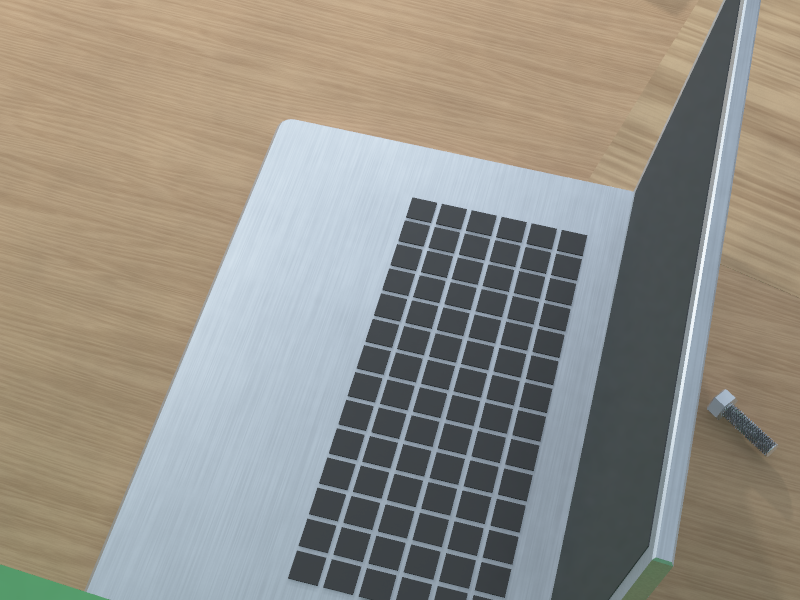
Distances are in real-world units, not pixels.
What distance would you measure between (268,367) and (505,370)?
0.445 feet

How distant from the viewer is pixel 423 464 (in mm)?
755

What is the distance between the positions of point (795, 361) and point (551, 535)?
0.195 metres

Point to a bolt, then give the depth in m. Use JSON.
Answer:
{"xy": [740, 421], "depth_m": 0.778}

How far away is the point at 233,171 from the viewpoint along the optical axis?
0.887m

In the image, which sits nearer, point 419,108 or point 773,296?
point 773,296

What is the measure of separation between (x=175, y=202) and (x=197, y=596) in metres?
0.271

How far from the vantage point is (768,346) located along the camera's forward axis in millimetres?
821

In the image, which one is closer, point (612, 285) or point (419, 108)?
point (612, 285)

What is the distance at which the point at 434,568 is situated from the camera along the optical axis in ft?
2.362

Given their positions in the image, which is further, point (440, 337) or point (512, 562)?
point (440, 337)

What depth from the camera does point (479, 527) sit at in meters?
0.734

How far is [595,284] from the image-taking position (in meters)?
0.828

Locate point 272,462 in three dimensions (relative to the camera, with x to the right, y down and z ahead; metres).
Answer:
(-0.070, 0.089, 0.754)

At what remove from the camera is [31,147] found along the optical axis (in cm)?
89.4

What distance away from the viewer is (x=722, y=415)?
78.5cm

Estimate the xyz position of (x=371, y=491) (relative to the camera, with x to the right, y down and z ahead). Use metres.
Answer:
(-0.015, 0.103, 0.744)

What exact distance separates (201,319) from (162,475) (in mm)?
103
